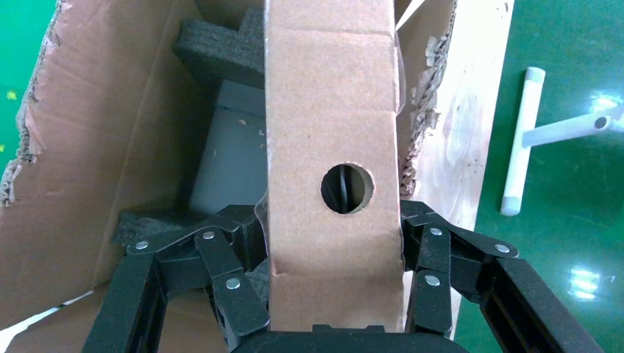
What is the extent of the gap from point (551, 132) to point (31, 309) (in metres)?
1.073

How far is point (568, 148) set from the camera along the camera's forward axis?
1046 mm

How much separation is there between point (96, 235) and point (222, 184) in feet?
0.676

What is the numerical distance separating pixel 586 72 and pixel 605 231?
531mm

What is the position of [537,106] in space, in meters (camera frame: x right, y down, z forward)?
(0.669, -0.222, 0.953)

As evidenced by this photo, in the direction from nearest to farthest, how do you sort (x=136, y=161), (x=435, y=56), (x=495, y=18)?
(x=435, y=56)
(x=136, y=161)
(x=495, y=18)

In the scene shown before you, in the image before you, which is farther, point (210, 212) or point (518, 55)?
point (518, 55)

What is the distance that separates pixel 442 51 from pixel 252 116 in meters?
0.344

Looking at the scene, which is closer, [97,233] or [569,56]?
[97,233]

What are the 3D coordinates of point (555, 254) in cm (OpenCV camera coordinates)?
(80.1, 24.8, 105.6)

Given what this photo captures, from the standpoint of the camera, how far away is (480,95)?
947 mm

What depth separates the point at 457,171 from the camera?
94.6 cm

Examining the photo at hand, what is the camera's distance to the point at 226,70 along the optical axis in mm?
492

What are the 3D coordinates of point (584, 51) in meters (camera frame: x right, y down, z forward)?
(0.856, -0.406, 1.006)

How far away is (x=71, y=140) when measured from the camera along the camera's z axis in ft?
0.981

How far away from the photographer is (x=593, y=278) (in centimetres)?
106.9

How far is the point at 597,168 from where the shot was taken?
1.060 metres

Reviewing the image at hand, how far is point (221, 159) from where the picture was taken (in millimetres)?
548

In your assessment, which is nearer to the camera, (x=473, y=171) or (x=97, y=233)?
(x=97, y=233)

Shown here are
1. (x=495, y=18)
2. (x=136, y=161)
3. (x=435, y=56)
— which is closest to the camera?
(x=435, y=56)

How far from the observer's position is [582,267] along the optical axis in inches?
41.93

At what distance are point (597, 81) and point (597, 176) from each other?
0.312 meters

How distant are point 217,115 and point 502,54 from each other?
89.1 centimetres
